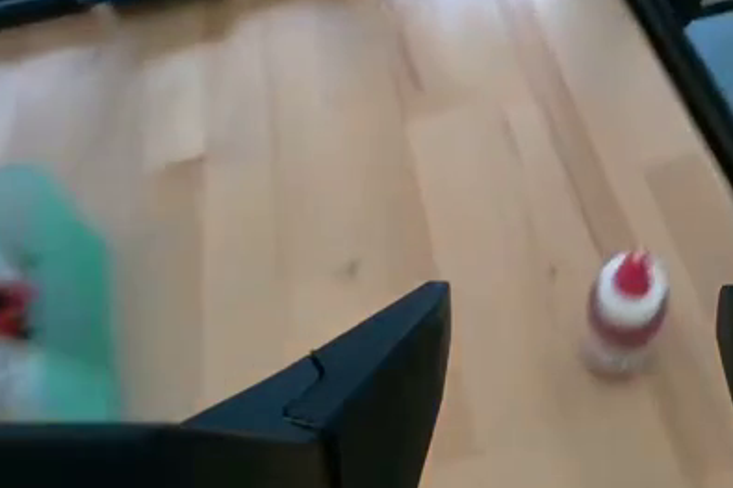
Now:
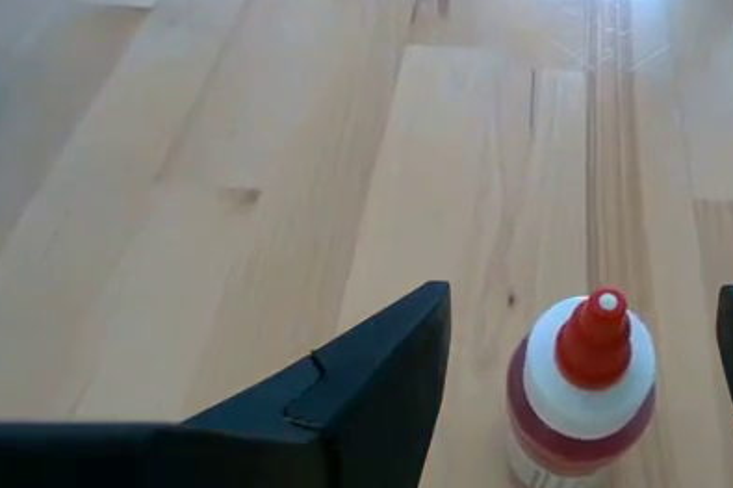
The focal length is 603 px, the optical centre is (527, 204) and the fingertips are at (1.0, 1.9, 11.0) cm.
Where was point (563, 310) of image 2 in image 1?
[613, 265]
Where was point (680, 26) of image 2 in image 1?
[588, 45]
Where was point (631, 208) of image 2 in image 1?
[604, 189]
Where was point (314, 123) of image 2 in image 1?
[369, 202]
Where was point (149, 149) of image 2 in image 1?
[264, 259]
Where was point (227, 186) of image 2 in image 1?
[335, 265]
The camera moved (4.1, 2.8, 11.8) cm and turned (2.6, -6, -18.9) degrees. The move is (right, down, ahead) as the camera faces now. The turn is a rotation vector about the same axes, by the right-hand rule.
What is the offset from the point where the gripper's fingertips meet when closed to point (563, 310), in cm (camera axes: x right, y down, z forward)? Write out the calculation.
In image 1: (613, 265)
Lens distortion: small
Corrected for the turn = (613, 265) rotated by (-2.6, 6, 18.9) degrees = (648, 329)
Parallax in x = 648 - 563 = 85 px
Pixels from centre = 648 - 527 = 121 px
Depth = (focal length · move right - pixels from centre · move ahead) / parallax = (603 · 4.1 - 121 · 11.8) / 85 = (2472.3 - 1427.8) / 85 = 1044.5 / 85 = 12.3 cm
Right of the camera = (x - centre x) · depth / focal length = (563 - 527) · 12.3 / 603 = 0.7 cm
Down from the camera = (y - centre y) · depth / focal length = (310 - 204) · 12.3 / 603 = 2.2 cm
From the fingertips = (right, down, depth) - fingertips = (0.7, 2.2, 12.3) - (1.0, 1.9, 11.0) = (-0.3, 0.3, 1.3) cm
Between the fingers? maybe
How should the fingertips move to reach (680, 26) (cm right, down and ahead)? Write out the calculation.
In image 1: (588, 45)
Lens distortion: small
Corrected for the turn = (588, 45) rotated by (-2.6, 6, 18.9) degrees = (695, 109)
Parallax in y = 109 - 26 = 83 px
Pixels from centre = 109 - 204 = -95 px
Depth = (focal length · move down - pixels from centre · move ahead) / parallax = (603 · 2.8 - (-95) · 11.8) / 83 = (1688.4 - (-1121)) / 83 = 2809.4 / 83 = 33.8 cm
Right of the camera = (x - centre x) · depth / focal length = (680 - 527) · 33.8 / 603 = 8.6 cm
Down from the camera = (y - centre y) · depth / focal length = (26 - 204) · 33.8 / 603 = -10.0 cm
From the fingertips = (right, down, depth) - fingertips = (8.6, -10.0, 33.8) - (1.0, 1.9, 11.0) = (7.6, -11.9, 22.8) cm
Between the fingers? no
